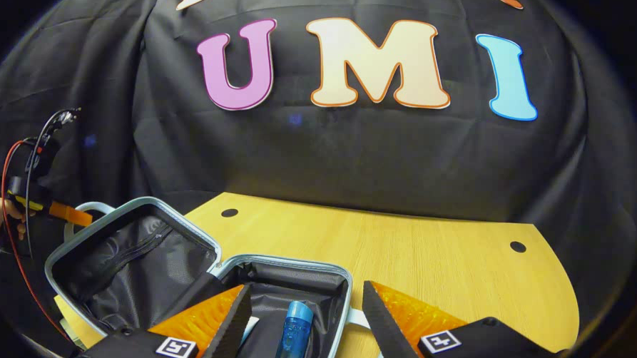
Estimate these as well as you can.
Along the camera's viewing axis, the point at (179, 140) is 713 mm out.
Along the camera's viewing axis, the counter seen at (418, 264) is 454 mm out.
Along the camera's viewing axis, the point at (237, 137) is 665 mm out.
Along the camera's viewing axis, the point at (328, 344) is 242 mm out.
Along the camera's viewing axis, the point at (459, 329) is 65 mm out.
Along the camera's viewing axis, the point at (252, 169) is 703 mm out.
